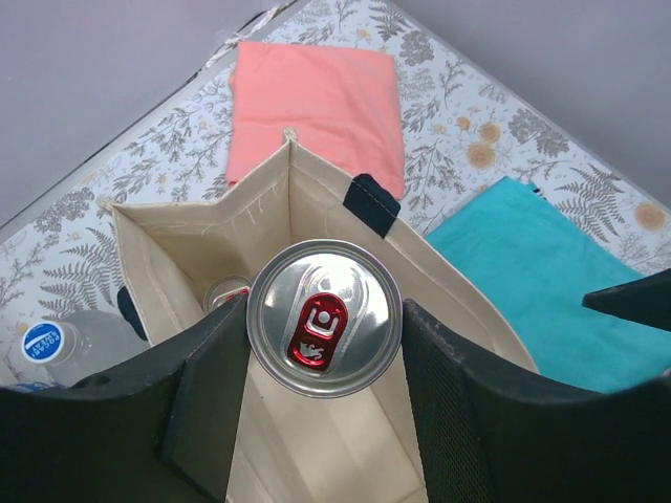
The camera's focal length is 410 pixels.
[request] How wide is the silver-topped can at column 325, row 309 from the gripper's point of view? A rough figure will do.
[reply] around 49 millimetres
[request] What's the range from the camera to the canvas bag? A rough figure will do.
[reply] around 450 millimetres
